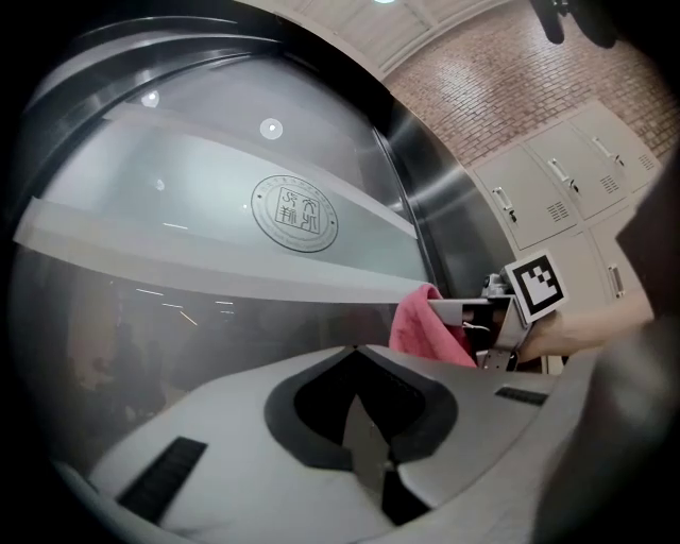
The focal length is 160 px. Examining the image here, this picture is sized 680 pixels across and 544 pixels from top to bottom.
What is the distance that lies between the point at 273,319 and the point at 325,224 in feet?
0.48

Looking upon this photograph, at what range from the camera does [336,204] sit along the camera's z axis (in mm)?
259

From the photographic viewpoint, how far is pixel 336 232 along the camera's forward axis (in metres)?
0.24

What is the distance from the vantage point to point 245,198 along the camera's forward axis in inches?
6.25

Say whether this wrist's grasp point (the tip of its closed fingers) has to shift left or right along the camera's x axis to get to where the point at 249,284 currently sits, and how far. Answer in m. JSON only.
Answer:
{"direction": "left", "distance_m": 0.101}

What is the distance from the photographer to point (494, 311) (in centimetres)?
14.0

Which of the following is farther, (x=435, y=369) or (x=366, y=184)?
(x=366, y=184)

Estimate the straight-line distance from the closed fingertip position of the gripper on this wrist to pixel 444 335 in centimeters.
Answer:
10.7

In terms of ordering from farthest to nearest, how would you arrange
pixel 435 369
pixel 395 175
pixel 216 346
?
pixel 395 175 → pixel 216 346 → pixel 435 369

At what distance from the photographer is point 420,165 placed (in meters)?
0.56

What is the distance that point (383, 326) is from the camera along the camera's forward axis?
230mm

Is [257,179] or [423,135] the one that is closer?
[257,179]

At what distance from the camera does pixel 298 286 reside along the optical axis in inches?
6.61

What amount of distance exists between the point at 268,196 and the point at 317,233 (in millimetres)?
80

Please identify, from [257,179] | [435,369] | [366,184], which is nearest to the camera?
[435,369]

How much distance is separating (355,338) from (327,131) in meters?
0.49

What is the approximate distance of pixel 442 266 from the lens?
45.9 centimetres

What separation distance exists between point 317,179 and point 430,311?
0.27 metres

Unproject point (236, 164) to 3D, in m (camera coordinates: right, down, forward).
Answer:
(-0.144, -0.137, 0.160)

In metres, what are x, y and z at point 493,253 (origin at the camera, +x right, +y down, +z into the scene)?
(0.420, -0.046, 0.366)

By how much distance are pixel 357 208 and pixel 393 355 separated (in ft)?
0.87

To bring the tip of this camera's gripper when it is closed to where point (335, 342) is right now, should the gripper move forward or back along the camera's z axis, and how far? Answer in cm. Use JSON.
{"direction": "forward", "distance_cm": 6.4}

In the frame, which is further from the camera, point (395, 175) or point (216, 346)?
point (395, 175)

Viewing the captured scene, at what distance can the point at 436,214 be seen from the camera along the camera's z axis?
49.8 cm

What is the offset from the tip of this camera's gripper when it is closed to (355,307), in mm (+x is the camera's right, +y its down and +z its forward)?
(2, -3, 99)

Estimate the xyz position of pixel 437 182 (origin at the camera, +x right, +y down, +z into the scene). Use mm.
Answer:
(332, -325, 507)

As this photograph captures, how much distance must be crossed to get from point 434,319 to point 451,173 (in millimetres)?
582
